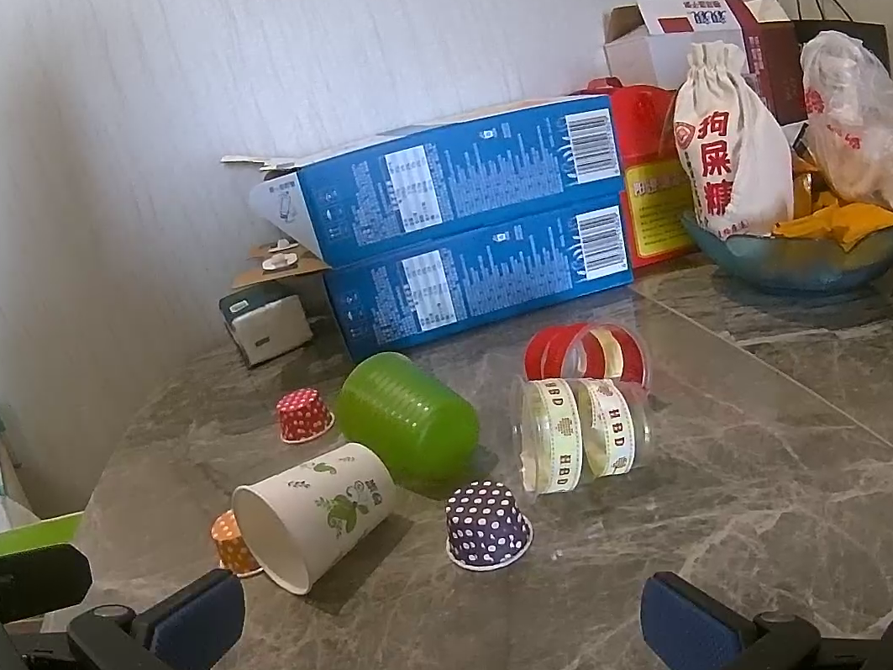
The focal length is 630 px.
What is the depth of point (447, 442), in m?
0.41
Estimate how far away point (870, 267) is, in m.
0.44
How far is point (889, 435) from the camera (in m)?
0.33
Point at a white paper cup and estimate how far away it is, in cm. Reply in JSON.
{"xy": [304, 518], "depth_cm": 33.3}
